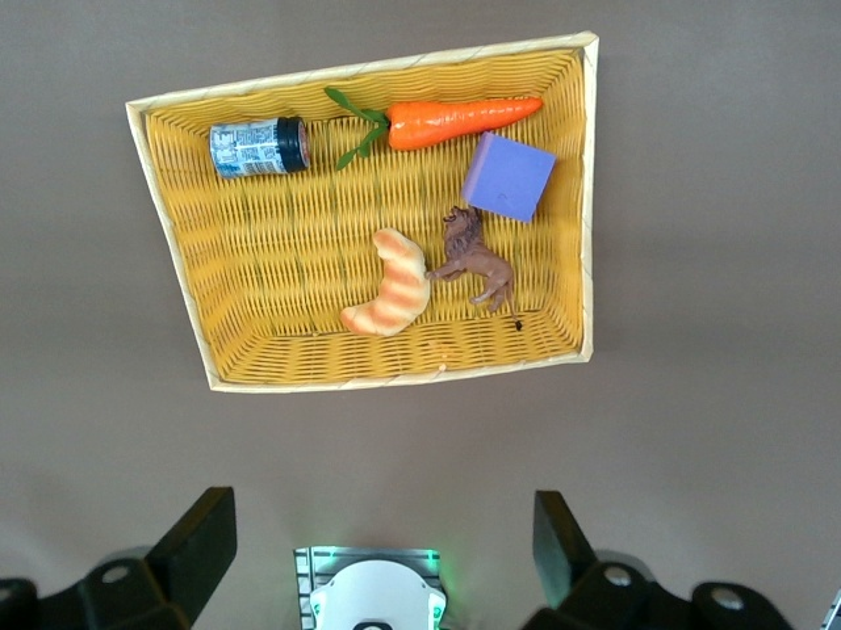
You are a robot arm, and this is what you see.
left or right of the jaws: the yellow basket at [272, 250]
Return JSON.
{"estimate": "left"}
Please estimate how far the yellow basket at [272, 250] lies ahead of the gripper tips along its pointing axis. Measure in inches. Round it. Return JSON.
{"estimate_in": 15}
